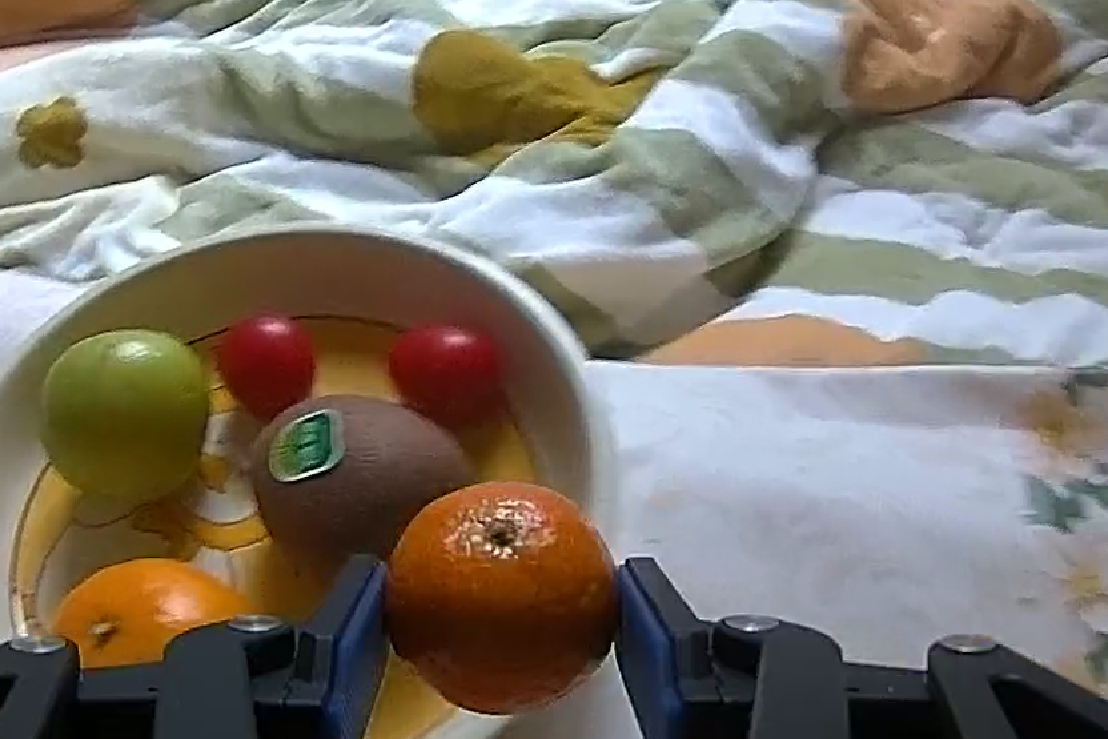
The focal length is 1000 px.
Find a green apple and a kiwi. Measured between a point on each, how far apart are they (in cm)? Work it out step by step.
Green apple: at (121, 394), depth ≈ 25.9 cm
Kiwi: at (344, 472), depth ≈ 23.7 cm
Difference across the image ≈ 6.8 cm
Depth difference = 25.9 - 23.7 = 2.2 cm
Distance = √(difference across the image² + depth difference²) = √(6.8² + 2.2²) = 7.1 cm
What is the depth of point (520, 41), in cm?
78.8
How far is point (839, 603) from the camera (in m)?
0.250
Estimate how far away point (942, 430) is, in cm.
28.9
